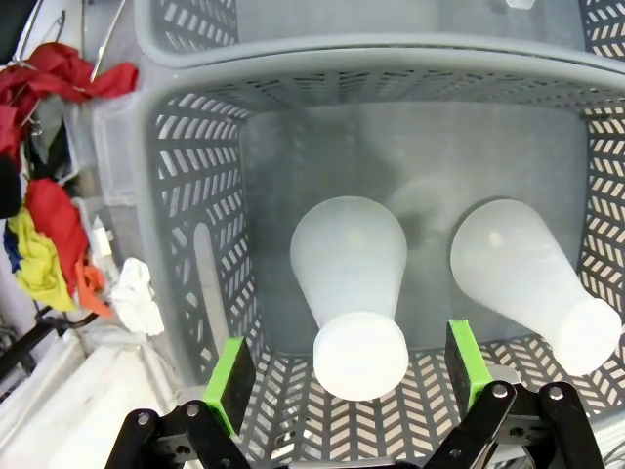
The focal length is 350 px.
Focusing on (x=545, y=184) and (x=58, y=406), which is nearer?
(x=545, y=184)

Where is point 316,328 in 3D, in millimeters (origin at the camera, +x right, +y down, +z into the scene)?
(1, 73, 286)

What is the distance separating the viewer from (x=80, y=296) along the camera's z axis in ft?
3.47

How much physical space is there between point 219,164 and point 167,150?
63mm

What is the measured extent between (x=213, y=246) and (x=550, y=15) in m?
0.31

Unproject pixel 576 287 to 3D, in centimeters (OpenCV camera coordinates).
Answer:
(13.8, 2.5, 15.0)

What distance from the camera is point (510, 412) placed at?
3.25 inches

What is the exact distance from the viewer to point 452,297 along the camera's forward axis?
0.27 metres

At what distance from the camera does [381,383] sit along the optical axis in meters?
0.13

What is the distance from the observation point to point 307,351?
29.2cm

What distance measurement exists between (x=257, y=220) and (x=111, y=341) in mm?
1492

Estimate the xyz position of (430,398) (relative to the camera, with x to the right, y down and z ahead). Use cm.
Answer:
(8.4, 11.5, 23.2)

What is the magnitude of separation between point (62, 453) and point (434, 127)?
1.27m

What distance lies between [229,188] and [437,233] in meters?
0.15

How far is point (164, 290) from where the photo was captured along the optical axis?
0.15 metres

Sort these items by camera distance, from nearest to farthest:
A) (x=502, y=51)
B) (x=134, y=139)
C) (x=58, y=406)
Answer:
1. (x=502, y=51)
2. (x=134, y=139)
3. (x=58, y=406)

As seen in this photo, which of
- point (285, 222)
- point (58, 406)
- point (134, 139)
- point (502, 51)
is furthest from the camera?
point (58, 406)

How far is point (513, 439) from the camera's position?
0.264 ft

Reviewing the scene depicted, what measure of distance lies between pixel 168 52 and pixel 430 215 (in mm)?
203

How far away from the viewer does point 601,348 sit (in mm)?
126

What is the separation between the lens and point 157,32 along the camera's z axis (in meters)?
0.12

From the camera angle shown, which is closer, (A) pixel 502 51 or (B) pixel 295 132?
(A) pixel 502 51

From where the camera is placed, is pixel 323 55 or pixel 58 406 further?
pixel 58 406
